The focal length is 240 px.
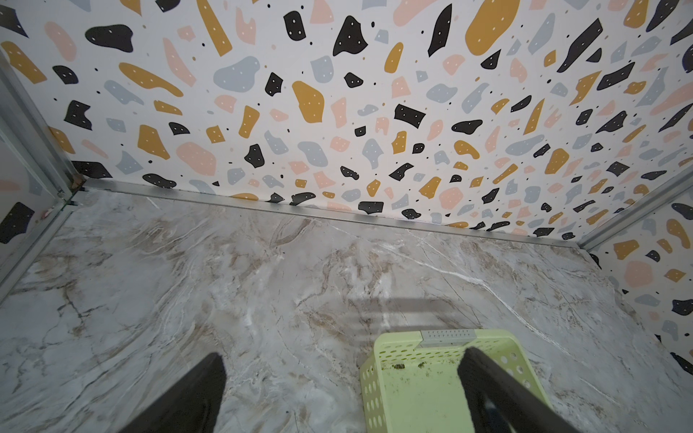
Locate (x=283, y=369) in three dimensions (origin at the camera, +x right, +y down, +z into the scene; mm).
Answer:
(-74, 168, 304)

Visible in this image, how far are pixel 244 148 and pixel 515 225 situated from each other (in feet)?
2.165

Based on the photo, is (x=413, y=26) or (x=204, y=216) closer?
(x=413, y=26)

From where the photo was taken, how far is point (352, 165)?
0.446m

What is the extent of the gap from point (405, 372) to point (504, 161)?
16.06 inches

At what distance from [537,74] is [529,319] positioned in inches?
15.56

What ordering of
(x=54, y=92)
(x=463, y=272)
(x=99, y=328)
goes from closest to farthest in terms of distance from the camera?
(x=99, y=328) → (x=54, y=92) → (x=463, y=272)

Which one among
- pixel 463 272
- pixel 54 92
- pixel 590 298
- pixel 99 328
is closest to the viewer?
pixel 99 328

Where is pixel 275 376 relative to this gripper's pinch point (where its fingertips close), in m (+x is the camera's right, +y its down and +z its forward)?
(-0.081, 0.121, 0.203)

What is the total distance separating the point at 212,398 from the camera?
0.273ft

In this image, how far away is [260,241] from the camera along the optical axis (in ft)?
1.328

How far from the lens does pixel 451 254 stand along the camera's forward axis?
509 mm

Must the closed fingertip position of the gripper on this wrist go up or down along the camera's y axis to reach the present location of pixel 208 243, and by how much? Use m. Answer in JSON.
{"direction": "up", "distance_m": 0.026}

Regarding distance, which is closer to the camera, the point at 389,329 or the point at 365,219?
the point at 389,329

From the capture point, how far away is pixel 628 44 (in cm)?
34.3

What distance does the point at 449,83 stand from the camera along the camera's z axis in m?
0.358

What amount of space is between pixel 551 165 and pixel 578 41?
0.221 m

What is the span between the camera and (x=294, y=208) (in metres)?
0.488

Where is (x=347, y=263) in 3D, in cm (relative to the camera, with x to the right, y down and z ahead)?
(0.9, 6.2, 42.5)

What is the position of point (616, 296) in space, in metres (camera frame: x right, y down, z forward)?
(0.653, 0.153, 0.574)

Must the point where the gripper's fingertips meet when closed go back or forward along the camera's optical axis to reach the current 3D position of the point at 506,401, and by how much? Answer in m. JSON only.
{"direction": "back", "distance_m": 0.024}

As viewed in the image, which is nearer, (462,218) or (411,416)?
(411,416)

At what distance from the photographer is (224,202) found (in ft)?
1.465

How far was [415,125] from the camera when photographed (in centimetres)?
40.1

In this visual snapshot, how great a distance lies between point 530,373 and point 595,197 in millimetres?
516

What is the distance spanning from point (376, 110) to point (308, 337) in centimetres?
33.0

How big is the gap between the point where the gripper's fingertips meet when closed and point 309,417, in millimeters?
247
